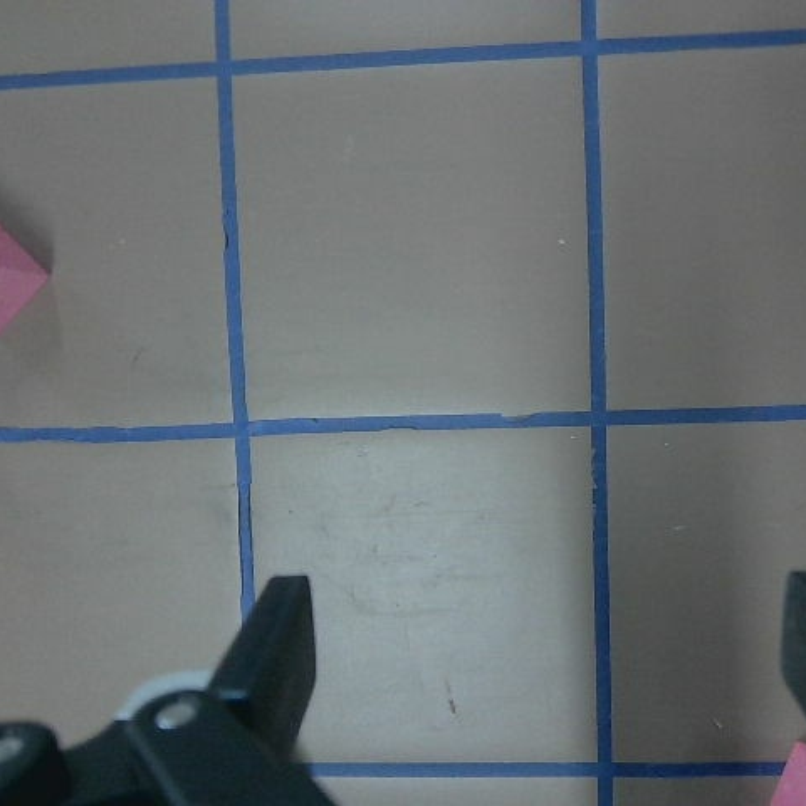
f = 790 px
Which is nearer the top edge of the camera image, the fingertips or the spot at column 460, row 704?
the fingertips
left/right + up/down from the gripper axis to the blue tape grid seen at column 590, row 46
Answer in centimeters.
4.3 cm to the right / 18.9 cm up
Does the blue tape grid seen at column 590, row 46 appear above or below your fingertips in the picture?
above
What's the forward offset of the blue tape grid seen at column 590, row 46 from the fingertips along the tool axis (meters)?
roughly 0.386 m
